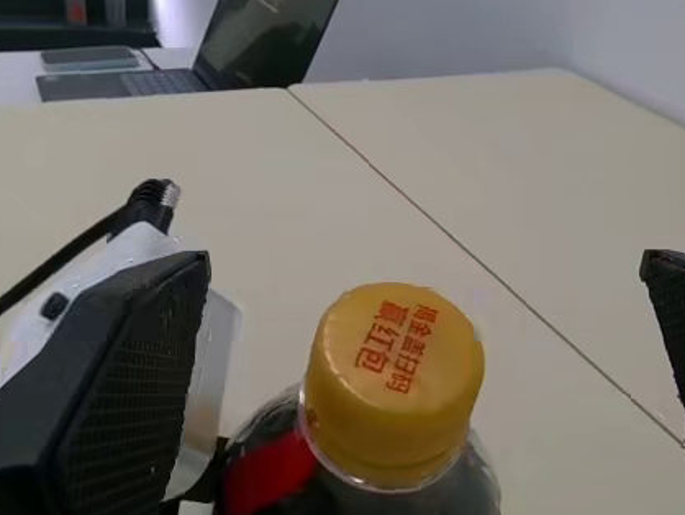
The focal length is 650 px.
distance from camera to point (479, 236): 41.9cm
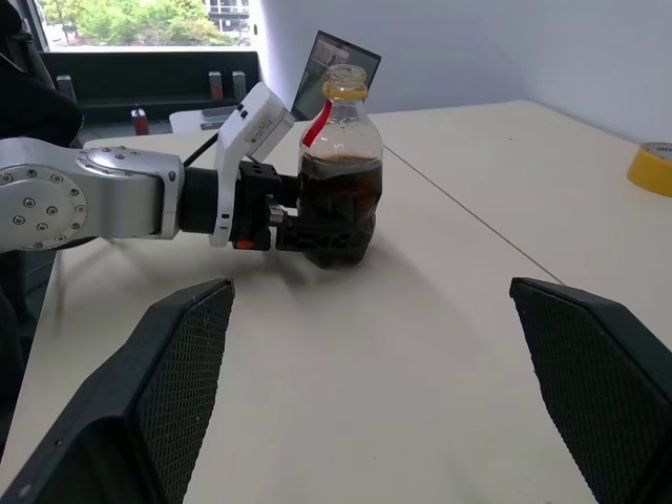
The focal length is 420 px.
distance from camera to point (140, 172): 26.2cm
